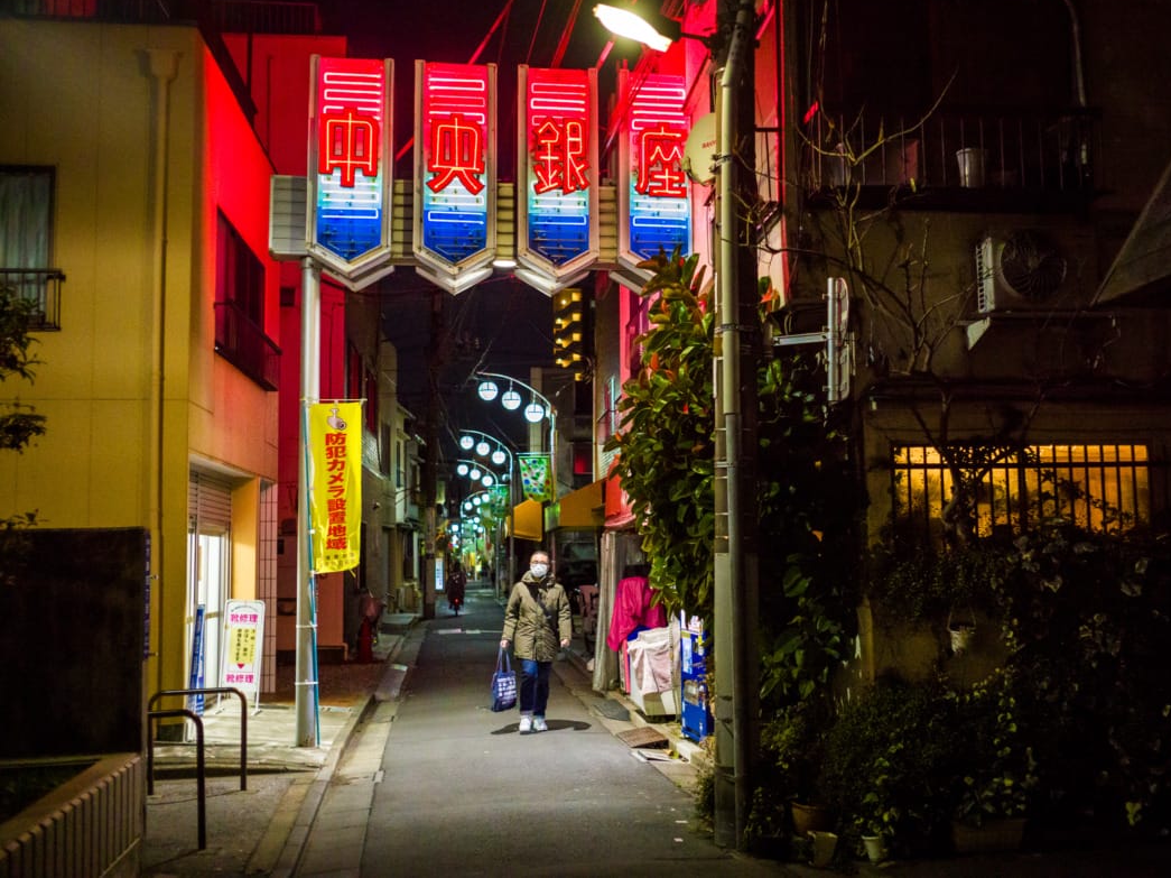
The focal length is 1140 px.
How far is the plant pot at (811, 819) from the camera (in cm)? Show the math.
Edge pixels: (791, 819), (832, 819)
Physical size ≈ 32.2 cm
Apparent size = 832 - 791 = 41 px
Depth = focal length · physical size / apparent size = 1140 · 32.2 / 41 = 895.3 cm
